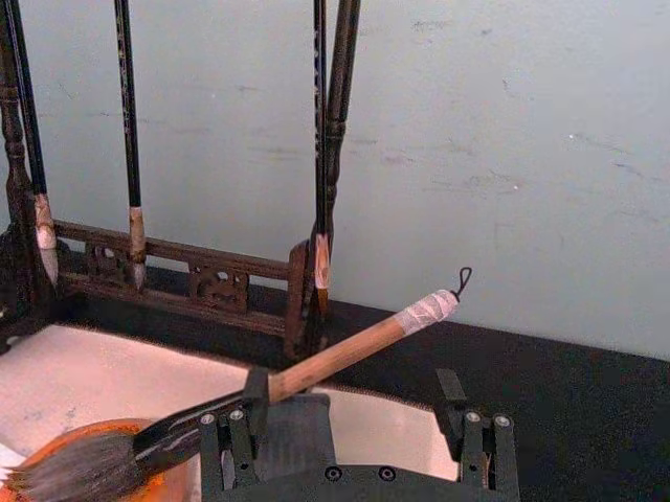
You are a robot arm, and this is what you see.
Input: Let me know the depth of the point at (643, 108). Round it. Answer in a sentence.
Output: The camera is 35 cm from the point at (643, 108).
Input: Camera-to-point at (374, 220) range? Round it. Tell me briefly.
Output: Roughly 44 cm.
Input: Depth reading at the point at (104, 268)? Round it. Answer in a sentence.
Output: The camera is 33 cm from the point at (104, 268).
Input: depth from camera for the point at (137, 251)
Round it. Tell me briefly.
Output: Somewhere near 30 cm.
Input: Length of the straight line joining the point at (137, 251) and the point at (374, 220)? Round it. Tell me briefly.
Output: Roughly 23 cm.
Input: how far apart the point at (639, 126) and the point at (104, 268)
Round it. Tell me briefly.
Output: Approximately 47 cm.
Input: How far is it from the point at (493, 206) over to the point at (643, 108)? Round it. Tell me briefly.
Output: approx 14 cm
